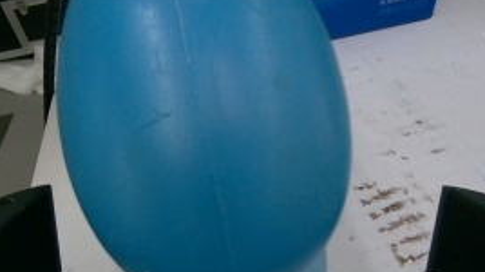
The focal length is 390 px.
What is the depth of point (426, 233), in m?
0.219
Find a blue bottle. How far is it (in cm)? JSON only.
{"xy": [205, 124], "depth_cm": 5.4}
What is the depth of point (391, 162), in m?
0.261
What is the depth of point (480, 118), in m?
0.277
